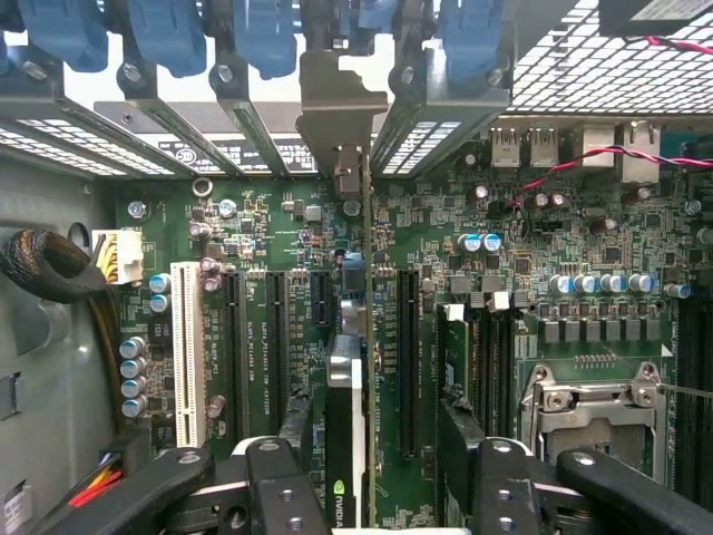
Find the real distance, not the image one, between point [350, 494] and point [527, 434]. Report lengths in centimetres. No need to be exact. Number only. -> 12
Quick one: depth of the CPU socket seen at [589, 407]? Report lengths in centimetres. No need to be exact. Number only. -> 21
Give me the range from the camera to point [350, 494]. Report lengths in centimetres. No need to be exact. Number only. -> 13
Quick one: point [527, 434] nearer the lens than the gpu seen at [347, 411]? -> no
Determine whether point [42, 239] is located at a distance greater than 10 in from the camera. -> no
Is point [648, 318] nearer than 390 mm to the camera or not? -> yes
